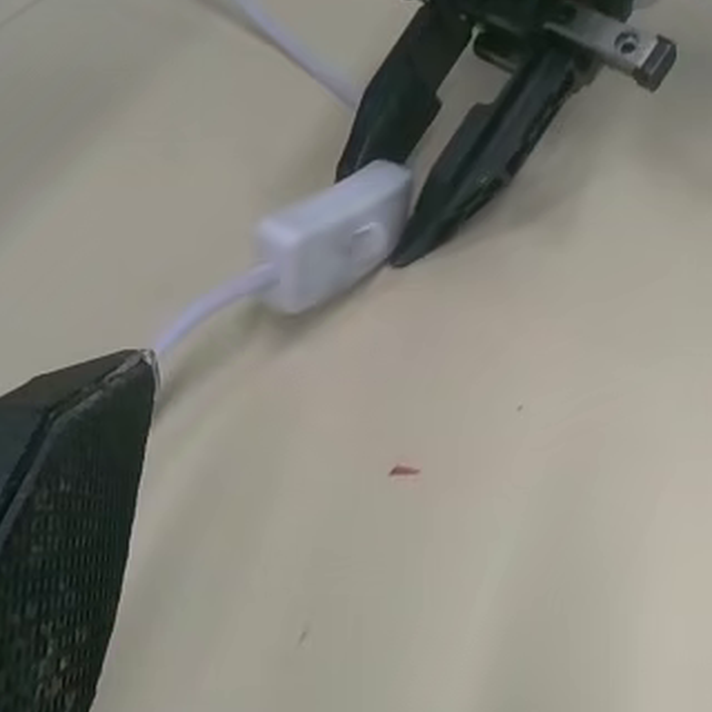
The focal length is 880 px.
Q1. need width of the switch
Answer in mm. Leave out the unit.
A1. 29

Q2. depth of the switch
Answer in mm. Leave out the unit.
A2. 233

